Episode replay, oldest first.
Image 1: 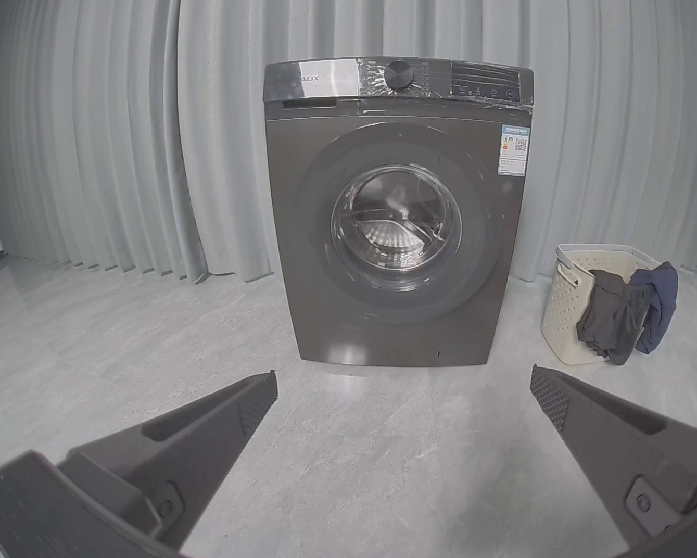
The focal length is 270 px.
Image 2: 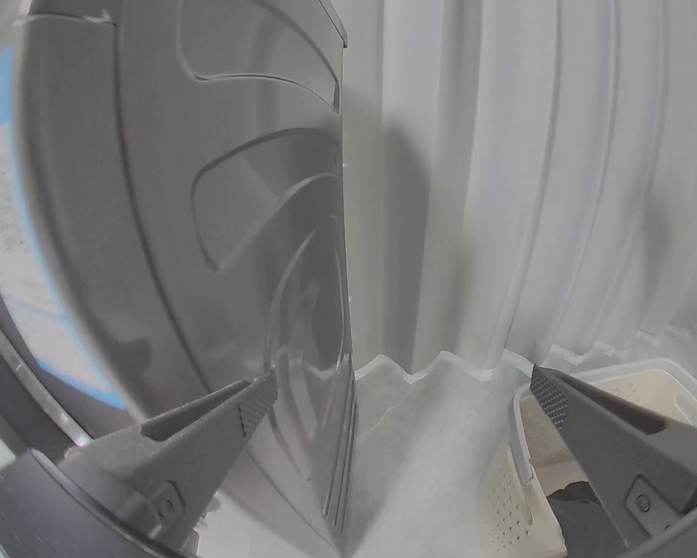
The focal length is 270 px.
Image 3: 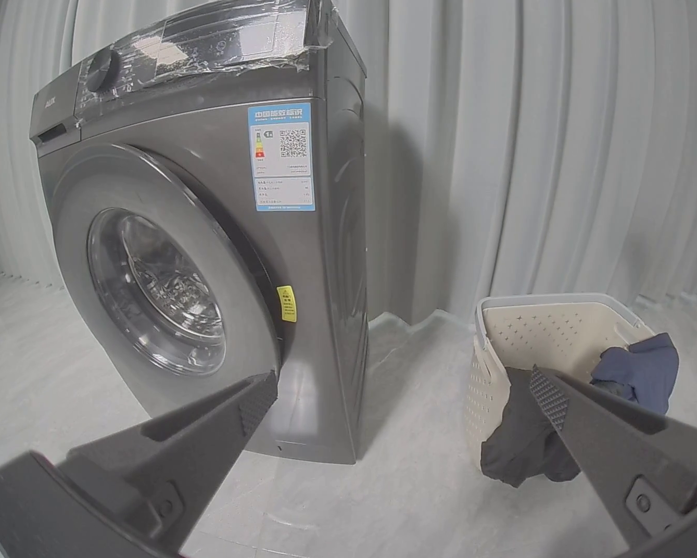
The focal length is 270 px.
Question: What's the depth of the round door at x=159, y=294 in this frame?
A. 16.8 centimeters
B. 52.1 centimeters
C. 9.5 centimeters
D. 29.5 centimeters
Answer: B

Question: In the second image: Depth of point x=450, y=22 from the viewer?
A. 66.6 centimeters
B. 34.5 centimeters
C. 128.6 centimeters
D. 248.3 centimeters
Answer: B

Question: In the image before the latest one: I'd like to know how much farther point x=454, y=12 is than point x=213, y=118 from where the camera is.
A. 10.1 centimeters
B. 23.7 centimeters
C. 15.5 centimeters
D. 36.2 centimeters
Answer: B

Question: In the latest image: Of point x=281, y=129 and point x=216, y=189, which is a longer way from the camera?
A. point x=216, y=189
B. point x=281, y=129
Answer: A

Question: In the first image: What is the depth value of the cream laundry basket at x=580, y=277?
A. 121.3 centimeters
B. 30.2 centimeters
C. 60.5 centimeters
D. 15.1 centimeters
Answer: C

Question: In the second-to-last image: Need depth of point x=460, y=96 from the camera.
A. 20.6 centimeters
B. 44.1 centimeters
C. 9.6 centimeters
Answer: B

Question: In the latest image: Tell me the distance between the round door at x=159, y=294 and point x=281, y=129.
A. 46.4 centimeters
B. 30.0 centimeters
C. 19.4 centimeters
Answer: A

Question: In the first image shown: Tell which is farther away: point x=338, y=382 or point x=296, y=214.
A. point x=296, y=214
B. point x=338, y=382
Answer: B

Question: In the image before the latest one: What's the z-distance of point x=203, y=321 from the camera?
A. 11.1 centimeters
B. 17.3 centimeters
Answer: A

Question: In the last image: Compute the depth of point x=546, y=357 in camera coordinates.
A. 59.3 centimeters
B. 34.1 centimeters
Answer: A

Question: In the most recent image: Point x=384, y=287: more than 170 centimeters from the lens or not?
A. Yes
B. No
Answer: B

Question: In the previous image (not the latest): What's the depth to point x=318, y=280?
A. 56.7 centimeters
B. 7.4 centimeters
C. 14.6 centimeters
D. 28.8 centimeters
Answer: D

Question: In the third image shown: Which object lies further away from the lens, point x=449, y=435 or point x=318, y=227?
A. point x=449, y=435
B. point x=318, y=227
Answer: A

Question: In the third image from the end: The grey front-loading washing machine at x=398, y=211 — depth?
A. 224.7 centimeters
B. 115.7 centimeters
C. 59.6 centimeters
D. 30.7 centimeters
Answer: C

